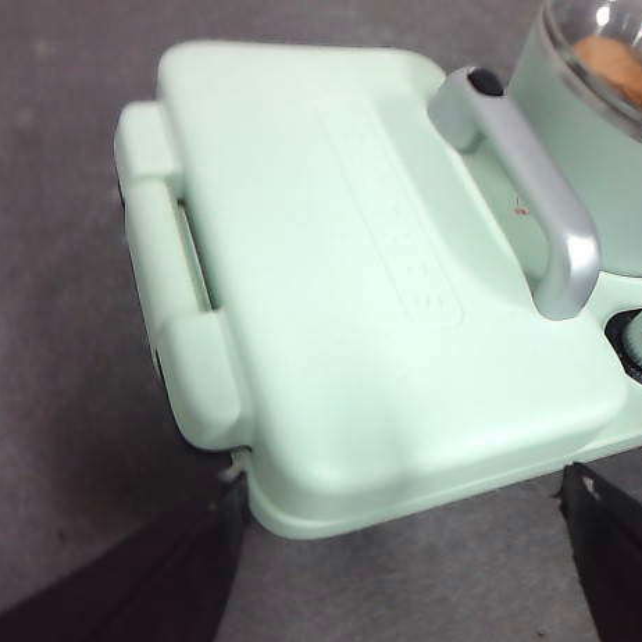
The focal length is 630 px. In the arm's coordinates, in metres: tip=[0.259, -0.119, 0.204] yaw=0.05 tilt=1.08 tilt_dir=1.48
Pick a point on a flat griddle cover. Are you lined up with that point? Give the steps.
Flat griddle cover: at (356, 266)
Spot straight below the gripper: below the picture
Error right in the picture ≈ -0.003 m
Error up in the picture ≈ 0.142 m
Picture right, in the arm's axes = (cos(yaw), sin(yaw)) = (cos(0.05), sin(0.05)) = (0.999, 0.050)
Picture up, in the arm's axes = (-sin(yaw), cos(yaw)) = (-0.050, 0.999)
Move = error right × picture right + error up × picture up = -0.003 × (0.999, 0.050) + 0.142 × (-0.050, 0.999) = (-0.010, 0.142) m
Target = tip + move = (0.259, -0.119) + (-0.010, 0.142) = (0.249, 0.023) m
Length of the move = √((-0.010)² + 0.142²) = 0.142 m
Lined up (within 0.02 m)? 0.142 ≥ 0.02, so no
